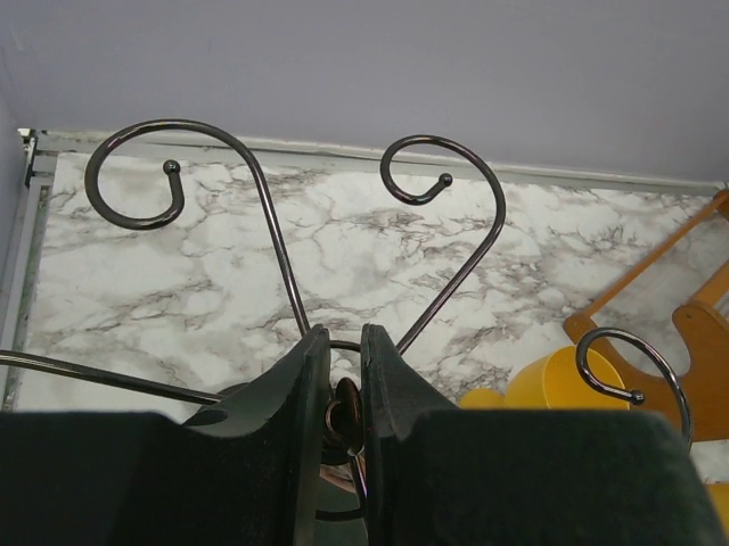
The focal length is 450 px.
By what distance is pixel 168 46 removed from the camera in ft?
1.481

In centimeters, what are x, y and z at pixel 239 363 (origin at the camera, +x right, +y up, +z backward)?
(-13.2, -8.7, -45.8)

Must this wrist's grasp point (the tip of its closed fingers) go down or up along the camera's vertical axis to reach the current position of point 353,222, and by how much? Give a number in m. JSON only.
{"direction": "up", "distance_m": 0.091}

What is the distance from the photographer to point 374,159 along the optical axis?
0.628 metres

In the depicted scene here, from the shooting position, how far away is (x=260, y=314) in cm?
48.6

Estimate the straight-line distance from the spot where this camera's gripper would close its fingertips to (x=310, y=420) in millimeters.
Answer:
59

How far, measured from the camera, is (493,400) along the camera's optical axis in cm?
51.8

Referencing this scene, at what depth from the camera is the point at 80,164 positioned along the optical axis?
0.500m

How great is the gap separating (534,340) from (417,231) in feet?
0.682

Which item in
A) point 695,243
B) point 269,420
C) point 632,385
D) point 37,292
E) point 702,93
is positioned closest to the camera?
point 269,420

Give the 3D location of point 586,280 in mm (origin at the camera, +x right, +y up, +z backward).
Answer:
(315, -2, -645)

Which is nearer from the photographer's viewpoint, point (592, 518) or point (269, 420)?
point (592, 518)

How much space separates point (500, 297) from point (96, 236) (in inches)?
19.03

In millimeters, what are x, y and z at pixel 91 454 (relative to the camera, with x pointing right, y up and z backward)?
(-20, -12, -31)

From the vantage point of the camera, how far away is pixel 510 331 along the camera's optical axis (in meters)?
0.570

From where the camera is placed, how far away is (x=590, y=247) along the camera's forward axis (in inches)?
26.60

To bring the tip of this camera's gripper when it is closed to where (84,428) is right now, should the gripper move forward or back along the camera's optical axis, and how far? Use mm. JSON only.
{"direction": "back", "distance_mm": 116}

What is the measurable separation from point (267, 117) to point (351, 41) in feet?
0.477

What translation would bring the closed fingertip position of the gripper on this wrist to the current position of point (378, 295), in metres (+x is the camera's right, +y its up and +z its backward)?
(0.019, -0.001, -0.388)

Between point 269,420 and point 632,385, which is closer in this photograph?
point 269,420

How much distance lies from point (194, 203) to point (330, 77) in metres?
0.216

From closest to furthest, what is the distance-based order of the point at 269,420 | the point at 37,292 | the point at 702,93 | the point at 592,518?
1. the point at 592,518
2. the point at 269,420
3. the point at 37,292
4. the point at 702,93

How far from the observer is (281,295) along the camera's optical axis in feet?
1.648

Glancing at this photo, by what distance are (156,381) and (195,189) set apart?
0.229m

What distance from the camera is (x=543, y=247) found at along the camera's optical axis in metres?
0.648

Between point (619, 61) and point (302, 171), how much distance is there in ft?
1.385

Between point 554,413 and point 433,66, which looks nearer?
point 554,413
